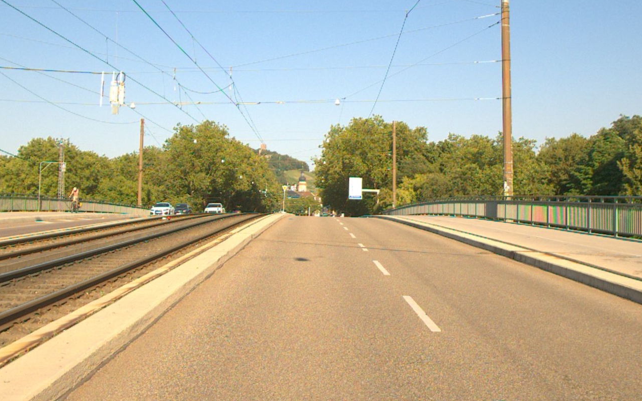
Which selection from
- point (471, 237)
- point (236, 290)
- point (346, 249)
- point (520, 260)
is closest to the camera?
point (236, 290)

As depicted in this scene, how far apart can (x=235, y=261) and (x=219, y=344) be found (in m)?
8.76

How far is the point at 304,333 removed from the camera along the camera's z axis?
8690 millimetres

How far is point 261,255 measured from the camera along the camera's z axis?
727 inches

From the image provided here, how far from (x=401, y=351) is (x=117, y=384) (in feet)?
8.82

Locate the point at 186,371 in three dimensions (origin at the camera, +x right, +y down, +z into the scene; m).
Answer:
(-1.13, 1.36, 6.87)

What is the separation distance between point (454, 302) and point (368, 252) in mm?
8668

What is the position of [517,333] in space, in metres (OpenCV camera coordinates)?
(2.13, 1.37, 8.77)

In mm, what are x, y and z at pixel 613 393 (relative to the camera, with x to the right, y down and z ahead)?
(2243, 1410, 6245)

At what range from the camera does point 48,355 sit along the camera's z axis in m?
6.59

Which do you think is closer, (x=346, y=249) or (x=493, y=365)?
(x=493, y=365)

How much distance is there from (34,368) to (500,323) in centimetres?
535

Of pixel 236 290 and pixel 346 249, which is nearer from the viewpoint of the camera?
pixel 236 290

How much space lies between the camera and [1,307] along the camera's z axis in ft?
33.1

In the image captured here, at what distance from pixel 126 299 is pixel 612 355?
18.4 ft

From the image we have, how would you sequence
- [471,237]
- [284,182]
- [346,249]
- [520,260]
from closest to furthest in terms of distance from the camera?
1. [520,260]
2. [346,249]
3. [471,237]
4. [284,182]

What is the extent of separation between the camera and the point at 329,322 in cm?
928

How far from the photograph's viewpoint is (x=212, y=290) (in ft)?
39.9

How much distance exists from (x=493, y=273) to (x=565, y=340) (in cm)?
668

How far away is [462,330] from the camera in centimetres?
893

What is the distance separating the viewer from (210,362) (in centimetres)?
715

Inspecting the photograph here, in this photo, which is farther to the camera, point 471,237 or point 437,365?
point 471,237

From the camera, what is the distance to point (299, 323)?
933 cm
